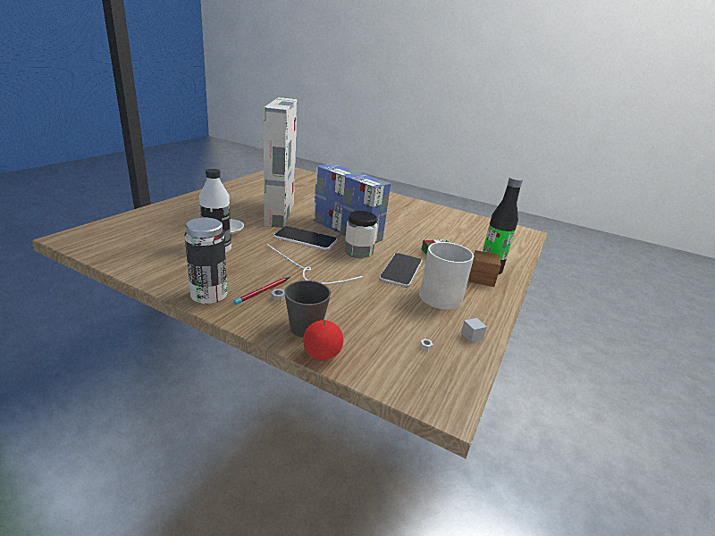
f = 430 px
I'd like the distance from the camera to the box at pixel [348, 197]. (Unit: inches) Roughly is fine.
roughly 43 inches
i need the depth for the surface at [297, 292]
(Unit: inches) Roughly is fine.
roughly 30 inches
At what distance from the camera does the jar at pixel [206, 260] appear? (Unit: inches) Roughly is fine.
roughly 30 inches
Which sits closer to the camera, the surface at [635, 351] or the surface at [306, 339], in this frame?
the surface at [306, 339]
is the camera less than 52 inches away from the surface at [417, 424]
True or false?
true
From this vantage point, how far off is the surface at [34, 495]? (Unit: inches) Roughly is fine.
roughly 43 inches
Where along the depth axis is the surface at [309, 352], counting from the camera? (Unit: inches) Roughly is fine.
roughly 27 inches
